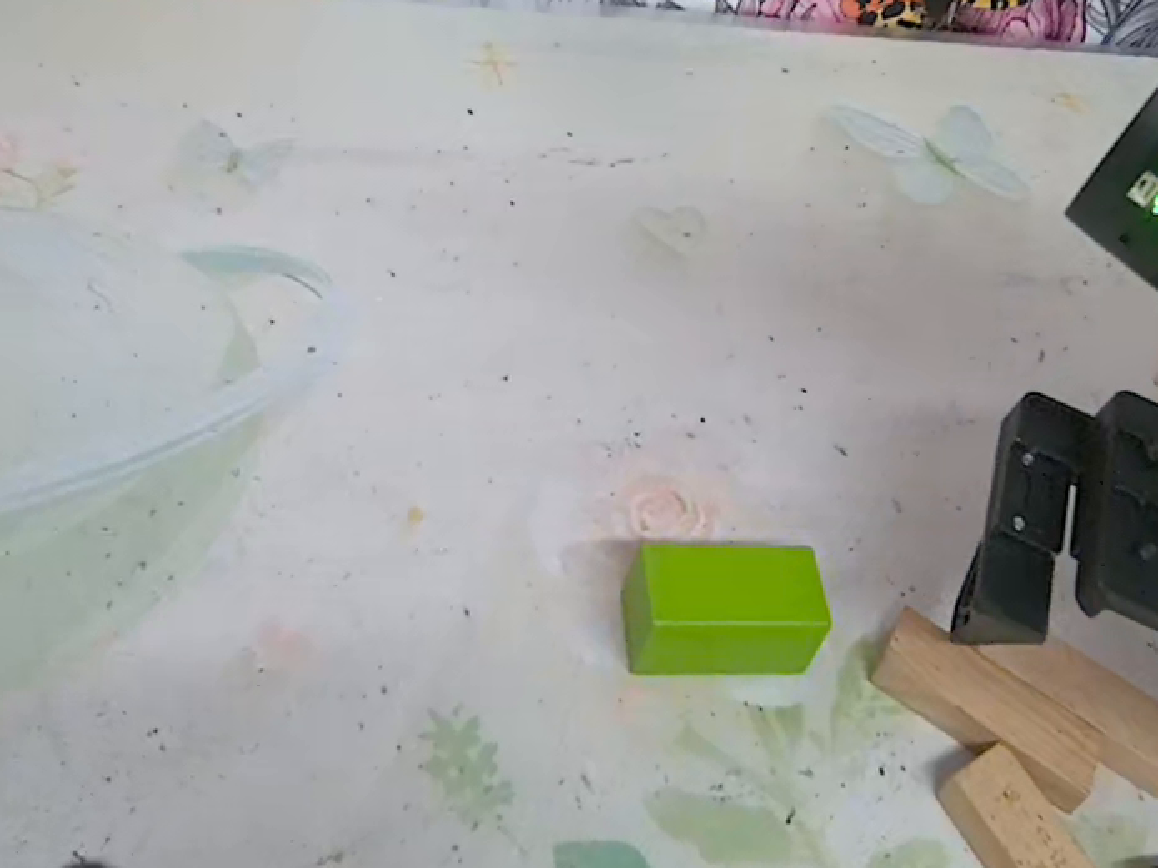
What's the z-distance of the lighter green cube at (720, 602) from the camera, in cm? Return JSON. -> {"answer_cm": 35.4}
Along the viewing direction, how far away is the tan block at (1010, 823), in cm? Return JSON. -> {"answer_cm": 34.5}
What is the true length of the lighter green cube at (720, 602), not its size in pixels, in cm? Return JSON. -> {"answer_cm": 6.6}
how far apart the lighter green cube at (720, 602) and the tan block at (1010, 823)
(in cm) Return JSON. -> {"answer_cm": 10.9}
